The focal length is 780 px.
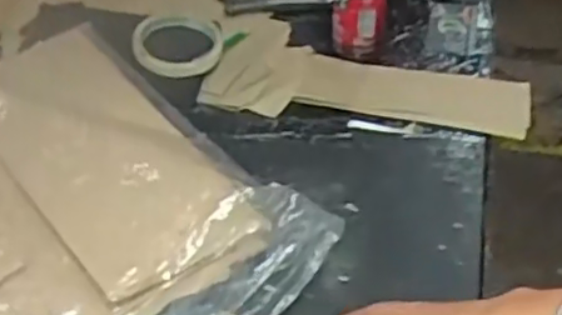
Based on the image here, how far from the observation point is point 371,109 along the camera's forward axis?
80.0 cm

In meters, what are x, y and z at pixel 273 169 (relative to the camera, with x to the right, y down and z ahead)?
(-0.007, 0.011, 0.715)

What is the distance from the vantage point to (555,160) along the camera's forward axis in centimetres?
197.5

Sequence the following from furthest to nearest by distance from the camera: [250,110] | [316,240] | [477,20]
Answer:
1. [477,20]
2. [250,110]
3. [316,240]

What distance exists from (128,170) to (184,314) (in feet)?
0.46

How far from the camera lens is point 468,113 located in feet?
2.57

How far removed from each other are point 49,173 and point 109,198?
0.256 ft

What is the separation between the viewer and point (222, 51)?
0.87 m

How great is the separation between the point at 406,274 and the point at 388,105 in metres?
0.22

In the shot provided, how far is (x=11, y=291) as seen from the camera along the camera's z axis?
59.5cm

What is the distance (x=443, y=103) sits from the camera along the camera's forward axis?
0.80 meters

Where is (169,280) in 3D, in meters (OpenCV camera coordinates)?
(-0.079, 0.088, 0.557)

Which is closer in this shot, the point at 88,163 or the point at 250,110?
the point at 88,163

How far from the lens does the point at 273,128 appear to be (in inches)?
30.09

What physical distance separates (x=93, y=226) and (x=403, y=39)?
44.0 centimetres

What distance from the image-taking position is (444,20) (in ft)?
3.00

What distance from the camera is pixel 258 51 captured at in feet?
2.87

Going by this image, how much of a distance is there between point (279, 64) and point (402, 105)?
150 millimetres

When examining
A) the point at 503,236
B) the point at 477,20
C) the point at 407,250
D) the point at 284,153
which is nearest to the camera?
the point at 407,250

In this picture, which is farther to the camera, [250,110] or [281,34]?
[281,34]

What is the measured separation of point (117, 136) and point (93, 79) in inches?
5.19

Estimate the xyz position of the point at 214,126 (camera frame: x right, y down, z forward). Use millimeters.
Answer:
(-65, -30, 770)

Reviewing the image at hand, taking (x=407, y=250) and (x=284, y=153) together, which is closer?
(x=407, y=250)
